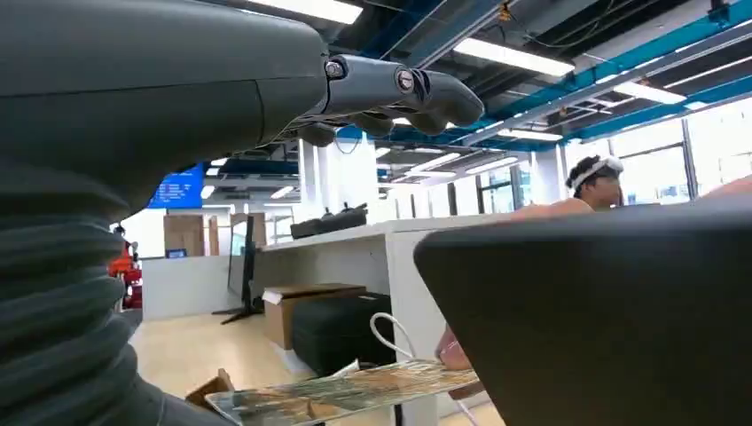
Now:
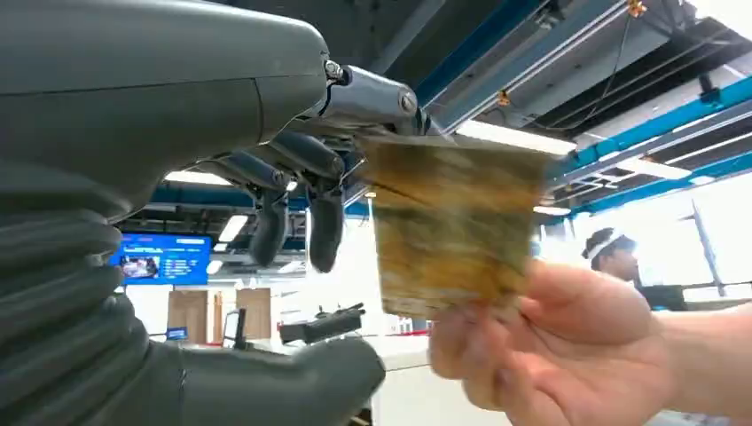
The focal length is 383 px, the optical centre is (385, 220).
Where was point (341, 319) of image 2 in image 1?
[349, 216]
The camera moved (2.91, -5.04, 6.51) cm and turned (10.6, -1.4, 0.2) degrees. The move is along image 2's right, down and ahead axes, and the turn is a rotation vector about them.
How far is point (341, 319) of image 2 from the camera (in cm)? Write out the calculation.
Same point in image 1: (349, 216)
Lens distortion: small
Corrected for the turn = (349, 216) rotated by (-10.6, 1.4, -0.2) degrees = (358, 288)
Shift in y = 288 - 319 = -31 px
Pixels from centre = 288 - 220 = 68 px
Depth = (focal length * move down - pixels from centre * move ahead) / shift = (383 * (-5.04) - 68 * 6.51) / (-31) = (-1930.32 - 442.68) / (-31) = -2373 / (-31) = 76.5 cm
